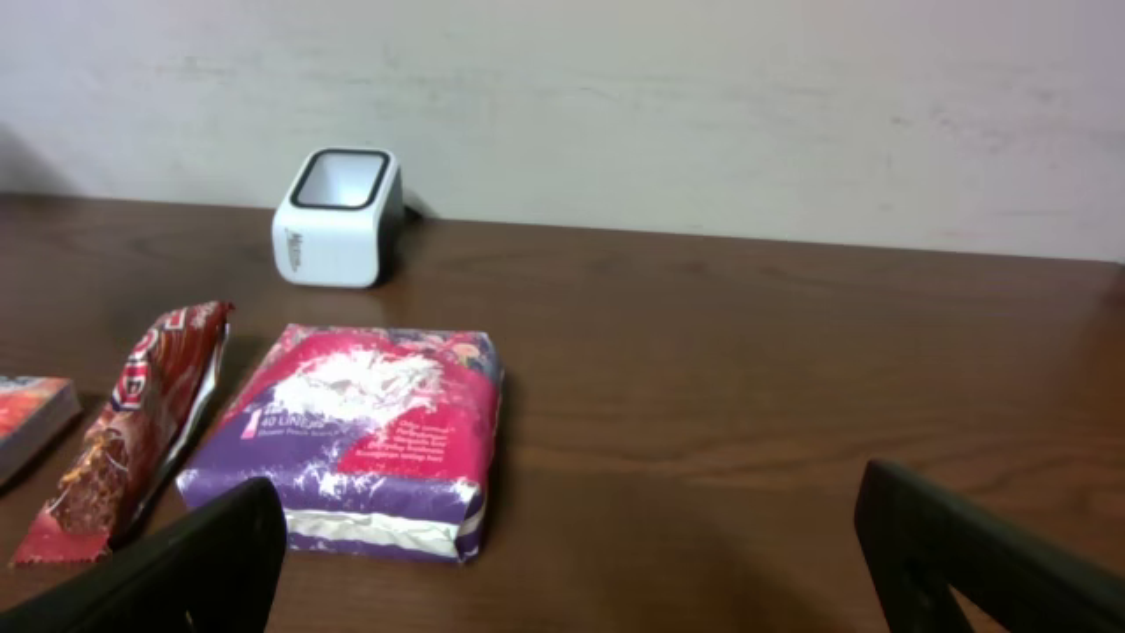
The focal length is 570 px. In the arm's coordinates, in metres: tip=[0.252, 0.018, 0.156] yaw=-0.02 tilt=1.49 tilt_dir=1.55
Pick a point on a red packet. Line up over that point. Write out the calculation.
Red packet: at (134, 440)
Going straight down, the gripper lands: below the picture
Offset right in the picture ≈ -0.204 m
Offset up in the picture ≈ 0.143 m
Picture right, in the arm's axes = (cos(yaw), sin(yaw)) = (cos(-0.02), sin(-0.02)) = (1.000, -0.020)
Picture up, in the arm's axes = (-sin(yaw), cos(yaw)) = (0.020, 1.000)
Move = offset right × picture right + offset up × picture up = -0.204 × (1.000, -0.020) + 0.143 × (0.020, 1.000) = (-0.201, 0.147) m
New position = tip + move = (0.252, 0.018) + (-0.201, 0.147) = (0.051, 0.165) m
Length of the move = √((-0.201)² + 0.147²) = 0.249 m
Lined up already (within 0.02 m)? 0.249 ≥ 0.02, so no
